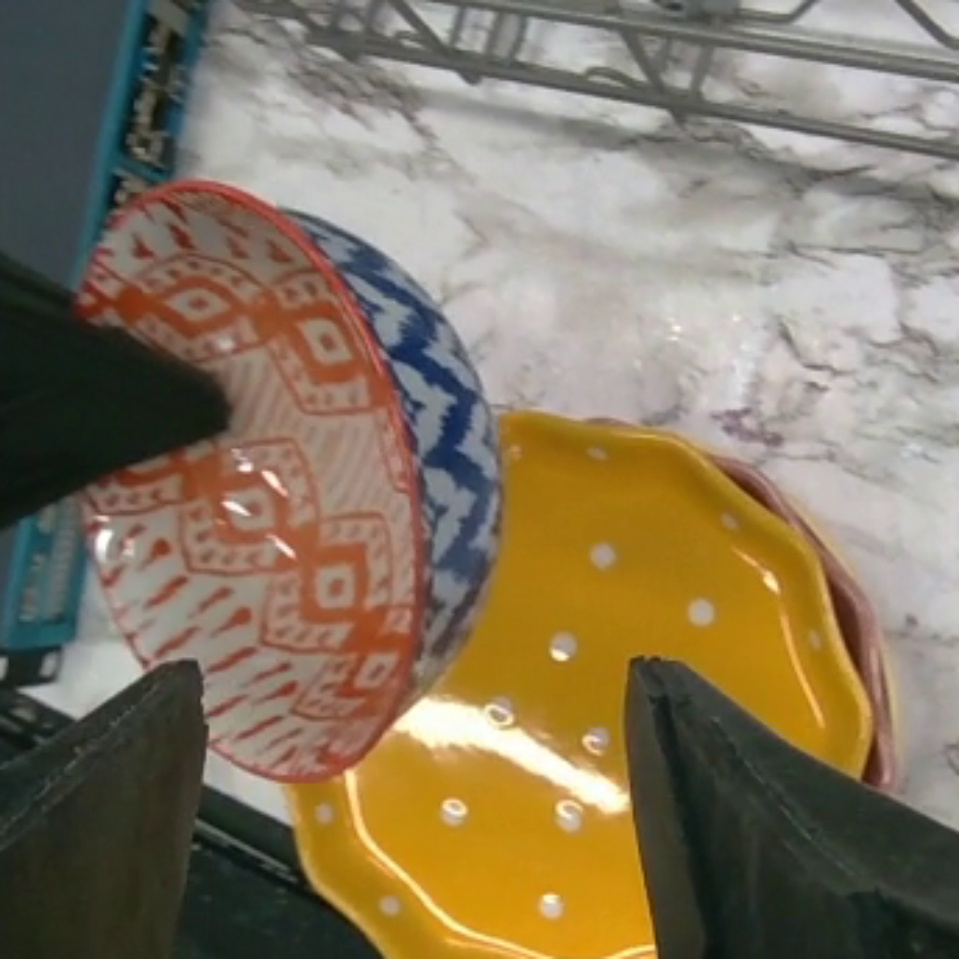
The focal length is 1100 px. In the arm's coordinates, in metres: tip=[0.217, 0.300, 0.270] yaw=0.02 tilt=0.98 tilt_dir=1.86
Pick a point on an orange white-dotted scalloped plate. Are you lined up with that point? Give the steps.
Orange white-dotted scalloped plate: pixel (475, 846)
Where the gripper would land if lowered vertically: (702, 639)
Error right in the image: about -0.078 m
Error up in the image: about -0.068 m
Image right, in the arm's axes = (cos(yaw), sin(yaw)) = (cos(0.02), sin(0.02)) = (1.000, 0.020)
Image up, in the arm's axes = (-sin(yaw), cos(yaw)) = (-0.020, 1.000)
Move = error right * image right + error up * image up = -0.078 * (1.000, 0.020) + (-0.068) * (-0.020, 1.000) = (-0.077, -0.070) m
Goal = tip + move = (0.217, 0.300) + (-0.077, -0.070) = (0.140, 0.230) m
Distance to move = sqrt((-0.077)^2 + (-0.070)^2) = 0.104 m
Lined up (within 0.02 m)? 0.104 >= 0.02, so no
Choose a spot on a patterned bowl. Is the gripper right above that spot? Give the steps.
Patterned bowl: pixel (266, 553)
Where the gripper would land if lowered vertically: (702, 639)
Error right in the image: about -0.082 m
Error up in the image: about 0.026 m
Image right, in the arm's axes = (cos(yaw), sin(yaw)) = (cos(0.02), sin(0.02)) = (1.000, 0.020)
Image up, in the arm's axes = (-sin(yaw), cos(yaw)) = (-0.020, 1.000)
Move = error right * image right + error up * image up = -0.082 * (1.000, 0.020) + 0.026 * (-0.020, 1.000) = (-0.083, 0.024) m
Goal = tip + move = (0.217, 0.300) + (-0.083, 0.024) = (0.134, 0.324) m
Distance to move = sqrt((-0.083)^2 + 0.024^2) = 0.086 m
Lined up (within 0.02 m)? 0.086 >= 0.02, so no
